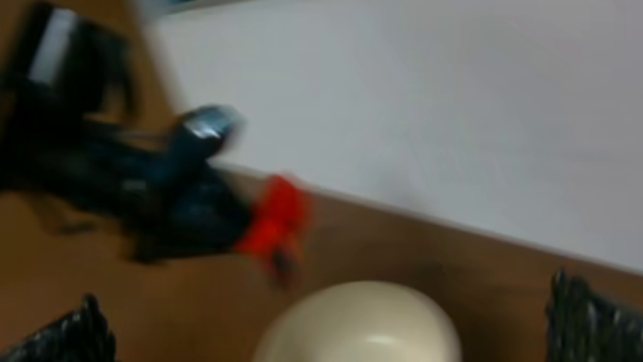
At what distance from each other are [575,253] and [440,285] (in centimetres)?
17.0

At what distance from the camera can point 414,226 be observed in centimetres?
67.9

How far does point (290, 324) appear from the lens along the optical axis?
43.4 cm

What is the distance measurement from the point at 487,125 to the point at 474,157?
0.051m

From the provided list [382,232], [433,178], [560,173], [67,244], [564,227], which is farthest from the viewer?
[67,244]

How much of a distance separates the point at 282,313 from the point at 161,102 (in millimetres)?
653

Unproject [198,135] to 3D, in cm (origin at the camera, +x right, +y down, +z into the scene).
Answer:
(-8.9, -3.3, 31.7)

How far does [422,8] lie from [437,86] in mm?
96

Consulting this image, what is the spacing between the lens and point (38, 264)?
87.3cm

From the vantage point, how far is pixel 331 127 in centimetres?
73.0

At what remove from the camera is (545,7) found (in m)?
0.431

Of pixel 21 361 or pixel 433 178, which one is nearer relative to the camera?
pixel 21 361

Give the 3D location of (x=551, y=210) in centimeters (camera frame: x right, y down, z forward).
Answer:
(28.1, 3.6, 54.3)

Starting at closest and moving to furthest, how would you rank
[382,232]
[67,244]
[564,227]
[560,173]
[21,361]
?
1. [21,361]
2. [560,173]
3. [564,227]
4. [382,232]
5. [67,244]

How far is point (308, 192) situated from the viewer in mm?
853

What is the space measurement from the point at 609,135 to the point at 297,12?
435 millimetres

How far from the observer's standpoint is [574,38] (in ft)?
1.407

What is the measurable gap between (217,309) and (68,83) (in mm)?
427

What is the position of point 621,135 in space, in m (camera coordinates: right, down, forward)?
(0.303, -0.046, 0.445)

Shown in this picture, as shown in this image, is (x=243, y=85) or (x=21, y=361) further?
(x=243, y=85)

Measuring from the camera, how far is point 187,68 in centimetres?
94.1

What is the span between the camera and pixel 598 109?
446mm

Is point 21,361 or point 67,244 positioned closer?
point 21,361
